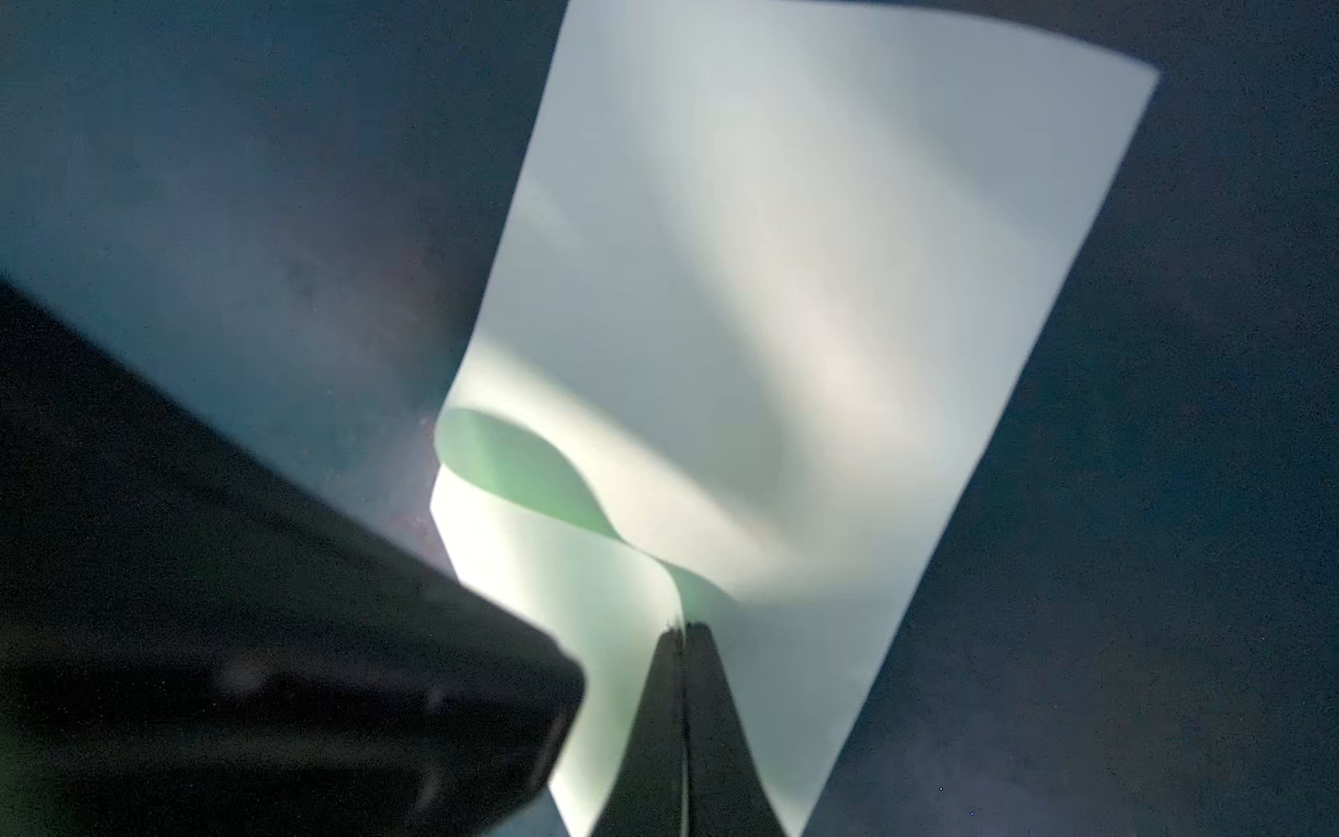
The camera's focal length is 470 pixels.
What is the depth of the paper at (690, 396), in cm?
9.3
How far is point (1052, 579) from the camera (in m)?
0.084
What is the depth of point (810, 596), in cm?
9.1
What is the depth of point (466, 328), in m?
0.102
